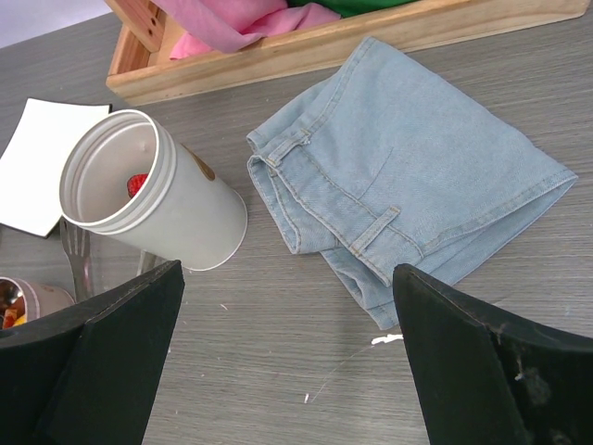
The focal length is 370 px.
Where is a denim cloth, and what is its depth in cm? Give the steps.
Position in the image: (382, 171)
Edge pixels: (298, 253), (479, 105)
Size in the image = √((479 - 298)² + (253 - 105)²) = 234 px
True size ≈ 21.9 cm
Depth = focal length · true size / size in the image = 370 · 21.9 / 234 = 34.6 cm
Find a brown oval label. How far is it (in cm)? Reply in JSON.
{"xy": [205, 167], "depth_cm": 34.5}
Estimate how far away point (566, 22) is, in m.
0.362
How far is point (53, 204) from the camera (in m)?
0.508
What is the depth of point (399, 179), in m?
0.349
